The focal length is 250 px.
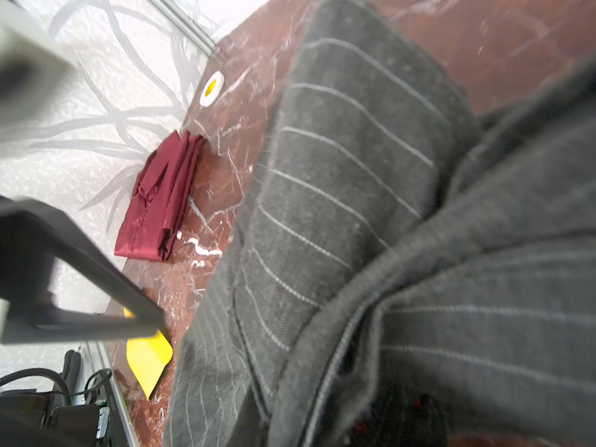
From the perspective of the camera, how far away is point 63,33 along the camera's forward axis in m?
0.499

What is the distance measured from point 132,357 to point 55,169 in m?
0.458

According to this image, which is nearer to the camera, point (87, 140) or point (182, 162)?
point (182, 162)

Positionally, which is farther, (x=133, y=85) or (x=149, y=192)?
(x=133, y=85)

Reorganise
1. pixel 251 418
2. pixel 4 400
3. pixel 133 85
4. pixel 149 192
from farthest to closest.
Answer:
pixel 133 85 > pixel 149 192 > pixel 4 400 > pixel 251 418

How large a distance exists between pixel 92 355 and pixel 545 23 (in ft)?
2.482

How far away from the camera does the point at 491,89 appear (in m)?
0.173

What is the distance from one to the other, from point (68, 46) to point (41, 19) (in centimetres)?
5.2

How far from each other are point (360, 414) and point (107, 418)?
449 mm

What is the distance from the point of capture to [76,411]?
1.049ft

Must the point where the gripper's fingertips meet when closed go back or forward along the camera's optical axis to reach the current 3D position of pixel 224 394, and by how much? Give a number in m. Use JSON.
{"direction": "forward", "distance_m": 0.094}

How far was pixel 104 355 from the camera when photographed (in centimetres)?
44.5

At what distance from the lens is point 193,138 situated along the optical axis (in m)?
0.458

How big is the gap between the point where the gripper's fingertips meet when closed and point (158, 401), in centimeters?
29.4

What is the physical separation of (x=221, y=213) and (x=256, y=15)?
1.390 feet

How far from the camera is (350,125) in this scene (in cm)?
8.3

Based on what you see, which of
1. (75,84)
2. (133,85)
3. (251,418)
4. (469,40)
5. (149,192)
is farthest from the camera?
(133,85)

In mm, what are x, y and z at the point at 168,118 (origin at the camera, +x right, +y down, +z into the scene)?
(-355, -269, 665)

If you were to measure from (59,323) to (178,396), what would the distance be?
0.421ft

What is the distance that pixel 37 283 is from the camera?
112mm

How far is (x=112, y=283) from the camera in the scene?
4.60 inches

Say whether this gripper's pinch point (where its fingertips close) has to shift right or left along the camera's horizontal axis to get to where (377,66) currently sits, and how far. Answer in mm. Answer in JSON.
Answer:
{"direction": "right", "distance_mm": 34}

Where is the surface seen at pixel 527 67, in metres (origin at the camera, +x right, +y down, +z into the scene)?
(0.139, -0.089, 0.164)

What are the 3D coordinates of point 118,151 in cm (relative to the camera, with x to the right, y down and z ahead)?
(-44.4, -16.7, 58.9)

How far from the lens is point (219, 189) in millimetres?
370

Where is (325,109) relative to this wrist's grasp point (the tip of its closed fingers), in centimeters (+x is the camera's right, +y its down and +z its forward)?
(1.7, -8.5, -1.2)

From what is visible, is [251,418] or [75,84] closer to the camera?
[251,418]
